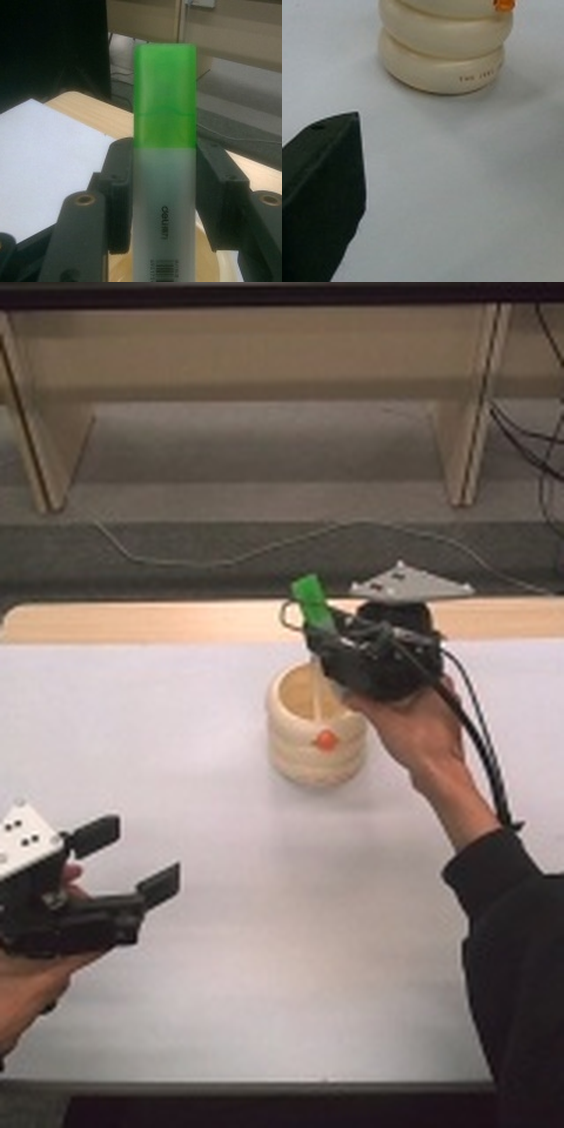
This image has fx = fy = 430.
1. Compare point x=423, y=220 with point x=531, y=141: which one is closer to the camera?
a) point x=423, y=220 b) point x=531, y=141
a
2. Can you tell how far the holder at x=451, y=18 is from the camera?
a) 813 millimeters b) 280 millimeters c) 399 millimeters d) 570 millimeters
b
3. I'd like the distance from the camera to point x=467, y=1.
a) 267 millimeters b) 506 millimeters
a
4. Report the depth value at point x=414, y=49.
a) 147 millimeters b) 71 millimeters c) 306 millimeters
c
5. What distance separates point x=345, y=90 from the camera?
a) 1228 millimeters b) 629 millimeters c) 2398 millimeters d) 322 millimeters
d
6. What's the distance from my viewpoint to point x=429, y=120?
a) 177 millimeters b) 526 millimeters c) 103 millimeters d) 305 millimeters
d
